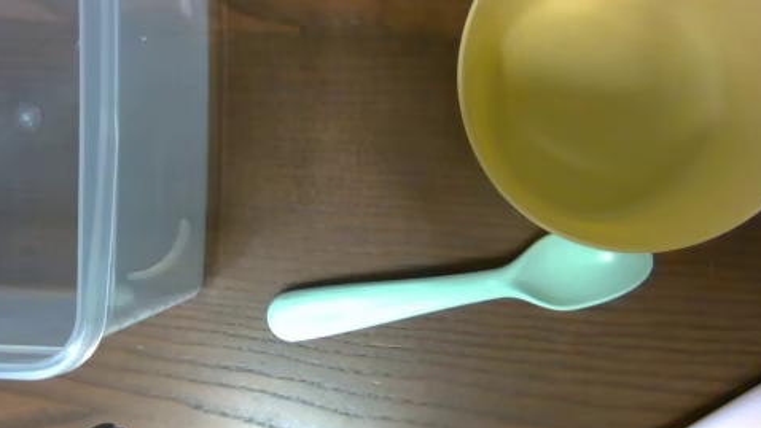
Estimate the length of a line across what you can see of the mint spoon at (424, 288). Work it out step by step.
Actual span ~ 16.0 cm
Edge pixels: (270, 306), (653, 262)
Apparent span = sqrt((653 - 270)**2 + (306 - 262)**2) = 386 px
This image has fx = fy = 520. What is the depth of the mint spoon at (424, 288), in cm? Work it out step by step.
Depth = focal length * actual span / apparent span = 520 * 16.0 / 386 = 21.6 cm
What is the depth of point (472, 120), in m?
0.180
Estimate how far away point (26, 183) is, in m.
0.238
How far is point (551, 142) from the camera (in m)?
0.214
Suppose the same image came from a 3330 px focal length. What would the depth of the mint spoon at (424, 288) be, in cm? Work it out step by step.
Depth = focal length * actual span / apparent span = 3330 * 16.0 / 386 = 138.0 cm
